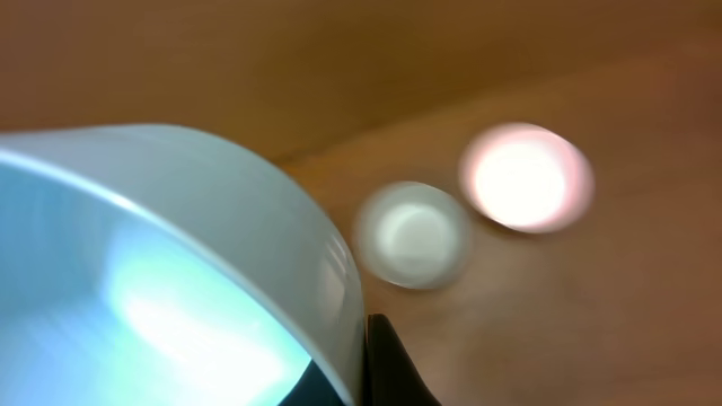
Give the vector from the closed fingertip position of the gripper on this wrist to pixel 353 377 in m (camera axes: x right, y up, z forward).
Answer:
(-0.001, 0.002, -0.027)

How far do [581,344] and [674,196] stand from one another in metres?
0.188

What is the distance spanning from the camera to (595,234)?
402mm

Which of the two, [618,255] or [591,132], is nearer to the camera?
[618,255]

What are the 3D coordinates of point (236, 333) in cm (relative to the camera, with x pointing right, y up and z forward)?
(-4.5, -4.9, 13.5)

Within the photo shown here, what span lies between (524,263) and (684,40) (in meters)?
0.331

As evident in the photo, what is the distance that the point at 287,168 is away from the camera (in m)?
0.547

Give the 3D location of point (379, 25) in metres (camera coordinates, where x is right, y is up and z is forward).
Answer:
(0.021, 0.172, 0.355)

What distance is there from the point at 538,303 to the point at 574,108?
0.242m

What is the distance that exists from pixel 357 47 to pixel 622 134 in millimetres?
323

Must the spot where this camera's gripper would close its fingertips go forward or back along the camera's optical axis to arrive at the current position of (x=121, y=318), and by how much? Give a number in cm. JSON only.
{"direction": "forward", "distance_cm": 3.3}

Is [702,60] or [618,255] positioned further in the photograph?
[702,60]

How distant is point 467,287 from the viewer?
16.74 inches

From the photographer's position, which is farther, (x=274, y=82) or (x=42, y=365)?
(x=274, y=82)

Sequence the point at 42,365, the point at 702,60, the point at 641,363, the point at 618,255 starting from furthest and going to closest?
the point at 702,60
the point at 618,255
the point at 641,363
the point at 42,365

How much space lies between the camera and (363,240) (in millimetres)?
478

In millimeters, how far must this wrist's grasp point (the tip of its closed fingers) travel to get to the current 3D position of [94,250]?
94

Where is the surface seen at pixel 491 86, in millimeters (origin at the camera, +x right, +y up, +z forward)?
(177, 153, 482)

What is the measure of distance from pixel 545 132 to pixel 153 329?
18.14 inches

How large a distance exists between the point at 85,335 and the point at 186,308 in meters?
0.031

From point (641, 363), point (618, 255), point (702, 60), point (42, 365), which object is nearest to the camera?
point (42, 365)

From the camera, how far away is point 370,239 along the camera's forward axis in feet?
1.561

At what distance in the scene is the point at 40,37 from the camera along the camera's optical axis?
0.970 ft

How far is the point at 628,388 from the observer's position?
0.354 metres

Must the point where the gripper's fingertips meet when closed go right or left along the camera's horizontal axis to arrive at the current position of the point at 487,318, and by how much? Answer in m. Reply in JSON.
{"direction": "right", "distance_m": 0.146}

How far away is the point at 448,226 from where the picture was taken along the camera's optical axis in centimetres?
45.3

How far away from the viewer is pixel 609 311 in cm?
37.7
